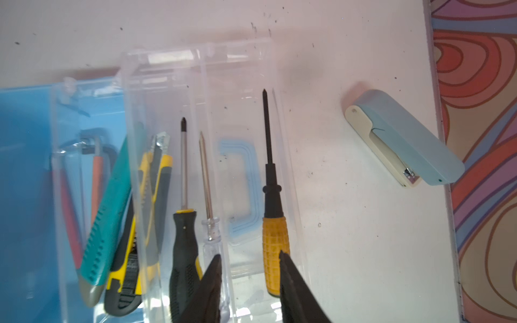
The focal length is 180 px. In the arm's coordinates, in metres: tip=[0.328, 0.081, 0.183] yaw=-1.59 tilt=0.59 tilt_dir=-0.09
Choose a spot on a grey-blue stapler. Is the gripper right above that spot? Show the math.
Grey-blue stapler: pixel (415, 156)
Where the gripper would land: (240, 212)
Error right in the picture: about 0.227 m
Error up in the picture: about 0.071 m
Picture right, in the arm's axes = (cos(yaw), sin(yaw)) = (cos(-1.59), sin(-1.59)) = (-0.019, -1.000)
Picture up, in the arm's axes = (-sin(yaw), cos(yaw)) = (1.000, -0.019)
Move = error right * picture right + error up * picture up = 0.227 * (-0.019, -1.000) + 0.071 * (1.000, -0.019) = (0.067, -0.228) m
Target = tip + move = (0.328, 0.081) + (0.067, -0.228) = (0.395, -0.147) m
Distance to move = sqrt(0.067^2 + (-0.228)^2) = 0.238 m
Lined up (within 0.02 m)? 0.238 >= 0.02, so no
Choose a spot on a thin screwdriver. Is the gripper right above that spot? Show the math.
Thin screwdriver: pixel (185, 274)
Where the gripper would land: (240, 212)
Error right in the picture: about -0.043 m
Error up in the picture: about -0.023 m
Picture right, in the arm's axes = (cos(yaw), sin(yaw)) = (cos(-1.59), sin(-1.59)) = (-0.019, -1.000)
Picture up, in the arm's axes = (-sin(yaw), cos(yaw)) = (1.000, -0.019)
Move = error right * picture right + error up * picture up = -0.043 * (-0.019, -1.000) + (-0.023) * (1.000, -0.019) = (-0.022, 0.043) m
Target = tip + move = (0.328, 0.081) + (-0.022, 0.043) = (0.306, 0.124) m
Distance to move = sqrt((-0.022)^2 + 0.043^2) = 0.048 m
Lined up (within 0.02 m)? 0.048 >= 0.02, so no
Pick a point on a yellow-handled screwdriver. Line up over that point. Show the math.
Yellow-handled screwdriver: pixel (275, 237)
Where the gripper would land: (240, 212)
Error right in the picture: about 0.024 m
Error up in the picture: about 0.000 m
Picture right, in the arm's axes = (cos(yaw), sin(yaw)) = (cos(-1.59), sin(-1.59)) = (-0.019, -1.000)
Picture up, in the arm's axes = (-sin(yaw), cos(yaw)) = (1.000, -0.019)
Move = error right * picture right + error up * picture up = 0.024 * (-0.019, -1.000) + 0.000 * (1.000, -0.019) = (0.000, -0.024) m
Target = tip + move = (0.328, 0.081) + (0.000, -0.024) = (0.328, 0.057) m
Distance to move = sqrt(0.000^2 + (-0.024)^2) = 0.024 m
Lined up before the move (within 0.02 m)? 0.024 >= 0.02, so no
